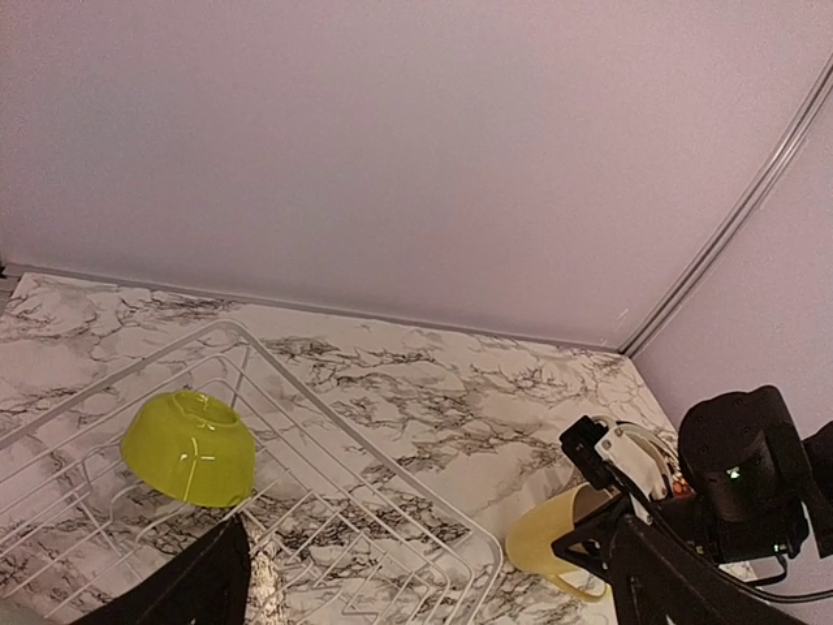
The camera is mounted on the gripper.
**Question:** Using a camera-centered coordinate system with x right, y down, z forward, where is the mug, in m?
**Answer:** (0.121, 0.184, 0.374)

